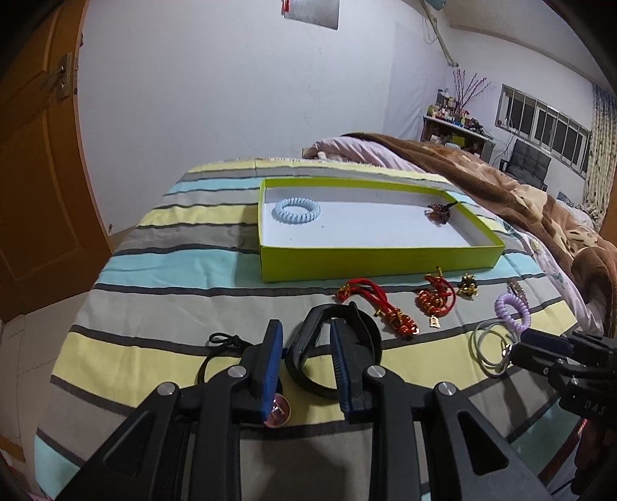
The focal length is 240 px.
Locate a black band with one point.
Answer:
(310, 328)

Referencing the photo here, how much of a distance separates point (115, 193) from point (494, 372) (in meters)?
1.435

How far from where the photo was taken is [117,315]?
0.465 feet

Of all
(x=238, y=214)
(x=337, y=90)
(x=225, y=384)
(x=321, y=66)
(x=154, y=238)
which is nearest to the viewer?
(x=225, y=384)

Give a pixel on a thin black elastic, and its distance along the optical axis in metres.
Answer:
(220, 351), 0.136 metres

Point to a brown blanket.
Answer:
(521, 193)

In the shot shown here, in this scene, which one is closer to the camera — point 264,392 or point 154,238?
point 264,392

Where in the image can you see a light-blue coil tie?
(297, 210)

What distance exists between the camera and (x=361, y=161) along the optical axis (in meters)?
0.653

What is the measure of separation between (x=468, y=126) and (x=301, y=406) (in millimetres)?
2662

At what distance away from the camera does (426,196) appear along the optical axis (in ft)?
1.043

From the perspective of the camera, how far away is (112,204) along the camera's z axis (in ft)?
2.999

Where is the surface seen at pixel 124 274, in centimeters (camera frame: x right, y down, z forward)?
(-16.9, 0.9, 17.7)

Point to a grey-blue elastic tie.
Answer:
(490,347)

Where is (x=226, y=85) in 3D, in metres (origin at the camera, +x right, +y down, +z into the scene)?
(-0.395, -0.915, 0.905)

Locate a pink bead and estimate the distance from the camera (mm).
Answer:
(278, 412), 107 mm

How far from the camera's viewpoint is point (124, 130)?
752 millimetres

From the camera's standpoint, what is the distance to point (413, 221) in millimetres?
285

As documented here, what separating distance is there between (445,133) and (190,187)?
8.536 ft

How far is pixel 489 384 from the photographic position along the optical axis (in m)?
0.117

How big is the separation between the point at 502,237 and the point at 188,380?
17.10 inches

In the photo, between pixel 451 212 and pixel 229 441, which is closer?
pixel 229 441

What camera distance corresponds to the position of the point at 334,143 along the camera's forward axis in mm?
696
